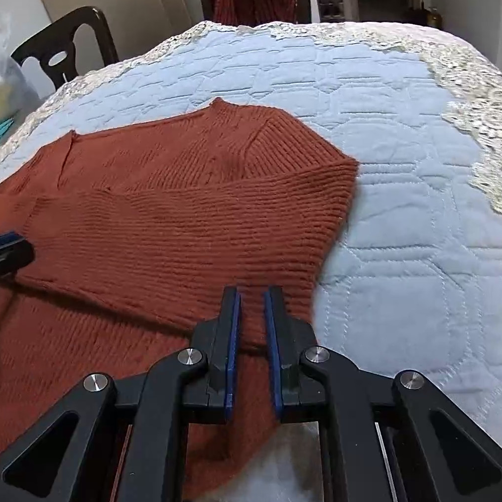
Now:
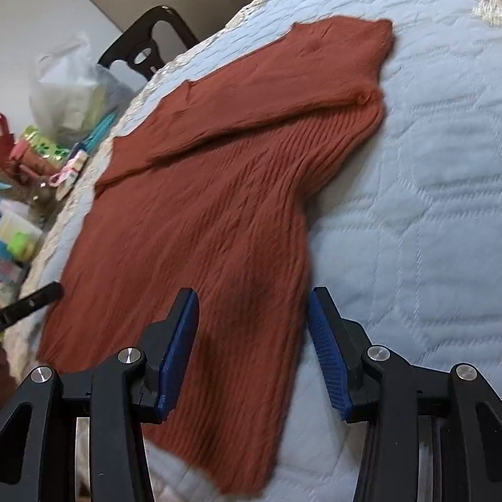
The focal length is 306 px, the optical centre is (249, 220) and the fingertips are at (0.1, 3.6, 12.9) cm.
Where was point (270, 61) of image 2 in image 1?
[170, 156]
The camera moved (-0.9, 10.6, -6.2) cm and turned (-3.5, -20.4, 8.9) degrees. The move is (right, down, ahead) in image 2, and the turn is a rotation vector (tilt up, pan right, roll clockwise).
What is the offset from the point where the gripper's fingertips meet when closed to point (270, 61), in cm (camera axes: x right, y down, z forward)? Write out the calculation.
Same point in image 1: (170, 156)
Lens distortion: too large to triangulate
Depth by eye ≈ 28.6 cm
Right of the camera ≈ 2.2 cm
Down from the camera ≈ -16.5 cm
From the fingertips = (right, down, depth) - fingertips = (2.2, -16.5, 28.6) - (0.1, 3.6, 12.9) = (2.1, -20.1, 15.7) cm
If I closed now, would that point be between the fingertips? no
